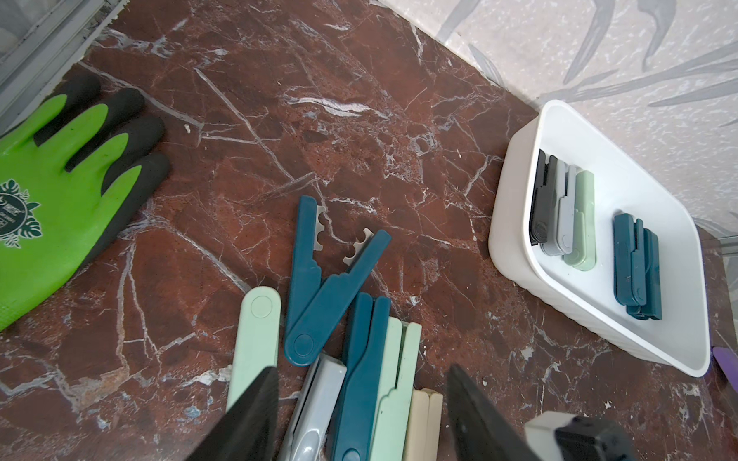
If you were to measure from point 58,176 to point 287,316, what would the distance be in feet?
0.635

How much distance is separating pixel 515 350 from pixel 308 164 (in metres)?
0.327

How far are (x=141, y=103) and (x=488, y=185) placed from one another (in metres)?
0.405

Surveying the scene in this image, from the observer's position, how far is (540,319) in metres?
0.382

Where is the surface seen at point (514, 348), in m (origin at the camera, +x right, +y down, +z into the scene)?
(0.180, 0.137, 0.353)

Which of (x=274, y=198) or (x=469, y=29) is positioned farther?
(x=469, y=29)

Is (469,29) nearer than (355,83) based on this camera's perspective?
No

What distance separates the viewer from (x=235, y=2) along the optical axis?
300 mm

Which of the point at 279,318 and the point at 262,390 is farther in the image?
the point at 279,318

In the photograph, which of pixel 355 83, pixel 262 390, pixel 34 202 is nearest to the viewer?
pixel 262 390

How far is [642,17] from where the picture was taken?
0.361 m

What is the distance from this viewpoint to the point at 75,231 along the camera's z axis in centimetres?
19.5

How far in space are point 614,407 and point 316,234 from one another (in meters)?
0.473

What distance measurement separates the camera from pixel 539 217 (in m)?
0.379

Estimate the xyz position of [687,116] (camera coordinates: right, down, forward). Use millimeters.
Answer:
(513, -173, 456)

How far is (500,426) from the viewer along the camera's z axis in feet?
0.224

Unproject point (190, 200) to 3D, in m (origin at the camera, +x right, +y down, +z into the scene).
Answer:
(-0.160, -0.026, 0.243)

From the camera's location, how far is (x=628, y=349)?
15.48 inches

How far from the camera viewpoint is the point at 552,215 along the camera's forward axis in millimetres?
389

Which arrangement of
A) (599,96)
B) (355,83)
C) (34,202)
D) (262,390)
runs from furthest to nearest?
(599,96)
(355,83)
(34,202)
(262,390)

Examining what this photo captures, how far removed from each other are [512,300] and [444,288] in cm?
10.8

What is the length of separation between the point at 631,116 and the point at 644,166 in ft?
0.469

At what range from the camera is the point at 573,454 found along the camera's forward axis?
16.1 cm
